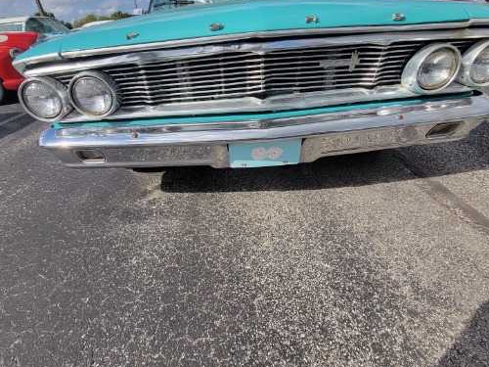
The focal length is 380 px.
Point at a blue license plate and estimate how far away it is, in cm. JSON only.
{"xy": [264, 154], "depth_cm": 157.2}
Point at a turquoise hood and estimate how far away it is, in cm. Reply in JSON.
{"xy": [265, 20], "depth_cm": 143.0}
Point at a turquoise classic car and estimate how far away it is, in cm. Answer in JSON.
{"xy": [264, 71], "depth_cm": 152.1}
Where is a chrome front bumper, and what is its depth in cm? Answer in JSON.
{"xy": [274, 128], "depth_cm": 151.1}
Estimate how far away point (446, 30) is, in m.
1.526
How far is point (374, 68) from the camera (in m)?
1.585
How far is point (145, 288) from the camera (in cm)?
149.9
